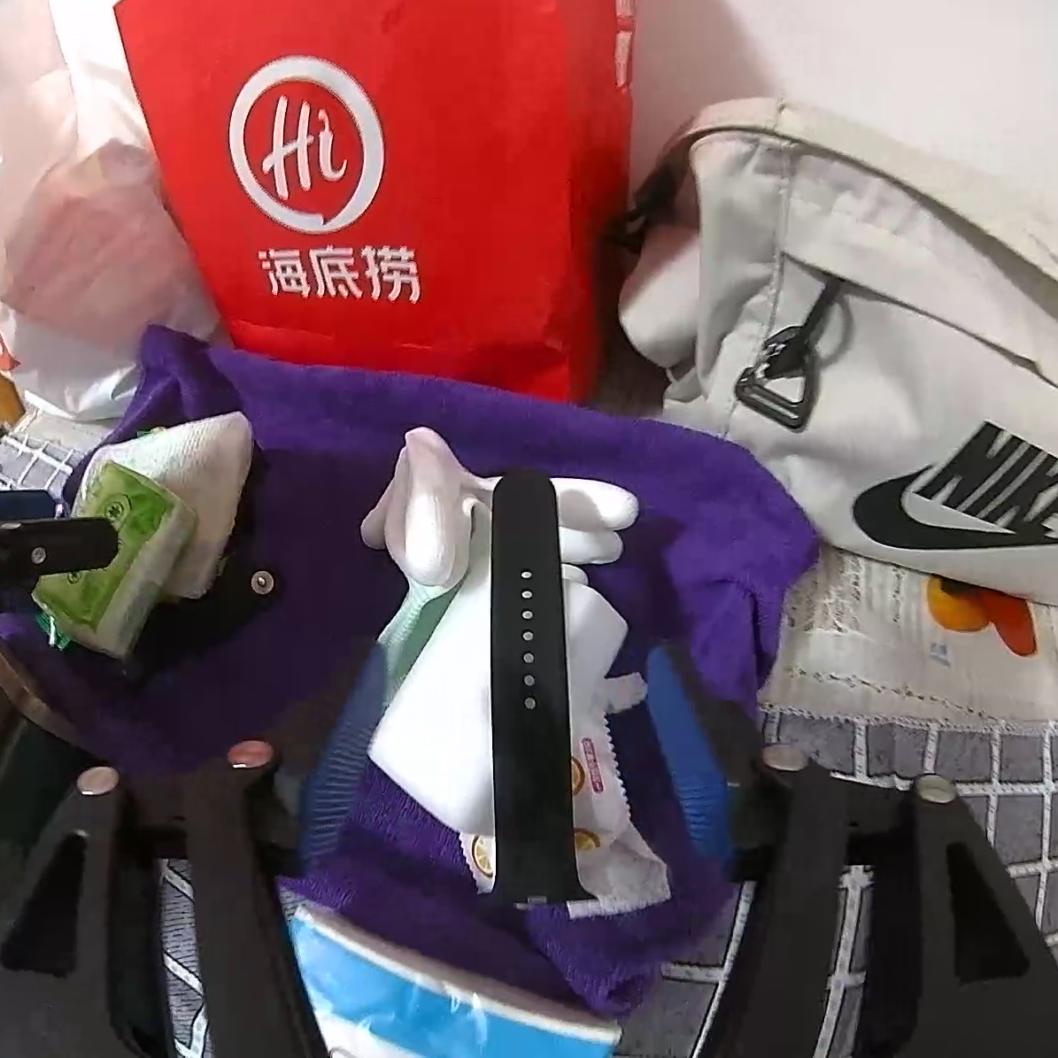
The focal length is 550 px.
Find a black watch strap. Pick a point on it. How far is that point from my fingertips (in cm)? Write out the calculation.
Where the fingertips would meet: at (522, 660), depth ≈ 12.9 cm
Black watch strap: at (529, 669), depth ≈ 14.3 cm
Forward = object depth - fingertip depth = 14.3 - 12.9 = 1.4 cm
Right of the fingertips ≈ 0.2 cm
Down from the fingertips ≈ 0.7 cm
Distance = √(forward² + right² + down²) = √(1.4² + 0.2² + 0.7²) = 1.6 cm
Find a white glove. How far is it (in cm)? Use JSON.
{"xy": [436, 510], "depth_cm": 17.9}
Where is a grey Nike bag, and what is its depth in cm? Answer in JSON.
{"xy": [906, 351], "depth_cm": 15.6}
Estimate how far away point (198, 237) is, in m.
0.239
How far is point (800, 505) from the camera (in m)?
0.210
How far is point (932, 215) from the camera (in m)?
0.129
